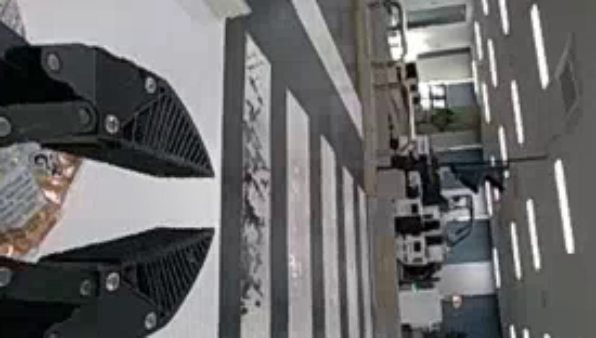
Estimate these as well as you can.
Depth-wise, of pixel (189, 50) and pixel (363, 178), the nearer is pixel (189, 50).
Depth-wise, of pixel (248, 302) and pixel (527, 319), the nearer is pixel (248, 302).
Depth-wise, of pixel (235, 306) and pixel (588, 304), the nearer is pixel (235, 306).
